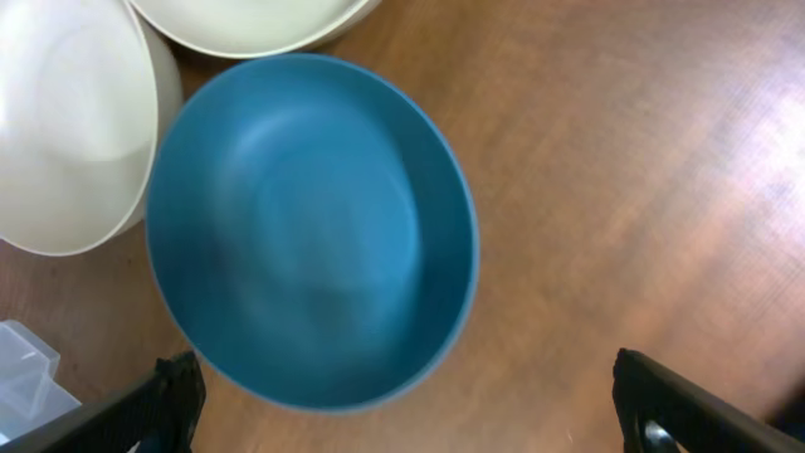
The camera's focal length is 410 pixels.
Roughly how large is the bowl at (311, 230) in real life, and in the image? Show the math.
True size ≈ 20.1 cm
Opposite edges: (230, 71), (392, 395)
Apparent size = √((392 − 230)² + (395 − 71)²) = 362 px
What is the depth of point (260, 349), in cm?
27.2
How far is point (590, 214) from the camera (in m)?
0.232
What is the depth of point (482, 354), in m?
0.261
